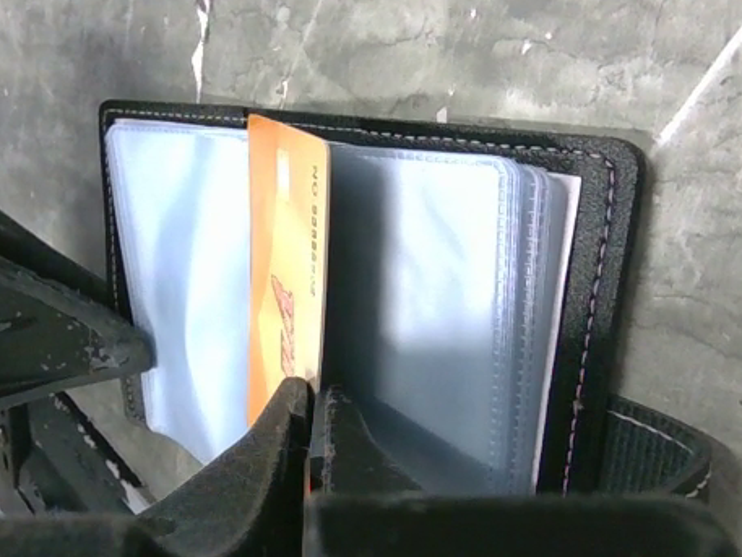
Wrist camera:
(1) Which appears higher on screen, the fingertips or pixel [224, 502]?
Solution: the fingertips
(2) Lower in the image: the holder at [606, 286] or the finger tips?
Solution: the finger tips
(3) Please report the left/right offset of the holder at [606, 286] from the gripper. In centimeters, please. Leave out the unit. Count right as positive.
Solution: +4.6
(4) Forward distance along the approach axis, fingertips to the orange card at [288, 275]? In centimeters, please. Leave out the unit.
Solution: 2.4
